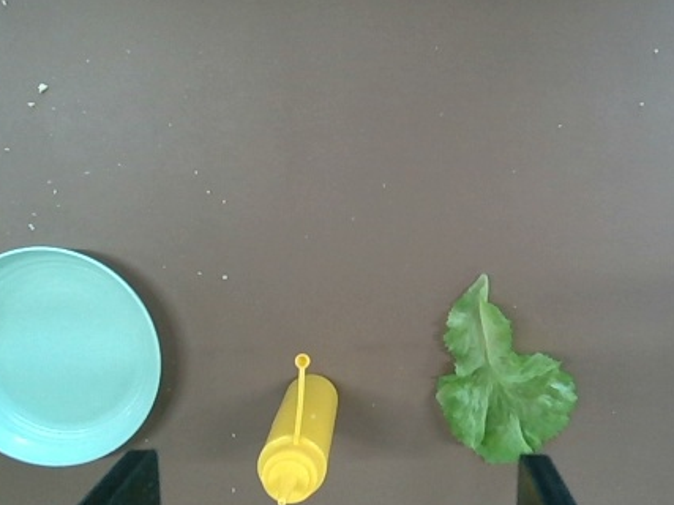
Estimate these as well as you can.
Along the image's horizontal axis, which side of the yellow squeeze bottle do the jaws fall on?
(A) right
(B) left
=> A
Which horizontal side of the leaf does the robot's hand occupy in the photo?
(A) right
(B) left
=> B
